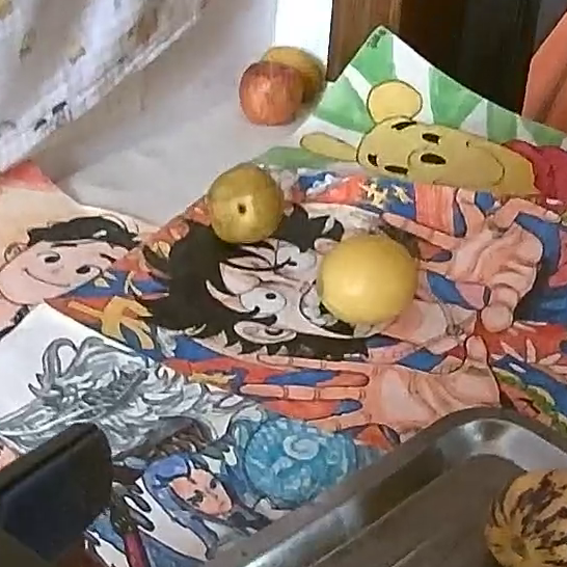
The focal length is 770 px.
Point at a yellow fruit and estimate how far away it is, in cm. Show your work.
Pixel: (370, 279)
Opposite edges: (318, 279), (416, 279)
Span in pixels = 416 - 318 = 98 px
Real span ≈ 5.9 cm
Distance from the camera = focal length * real span / span in pixels = 770 * 5.9 / 98 = 46.4 cm
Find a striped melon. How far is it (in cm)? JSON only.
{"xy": [548, 523], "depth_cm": 28.5}
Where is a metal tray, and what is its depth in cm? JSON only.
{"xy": [393, 542], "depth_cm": 32.2}
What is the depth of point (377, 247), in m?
0.460
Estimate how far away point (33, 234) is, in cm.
52.1
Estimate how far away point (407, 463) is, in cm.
34.9
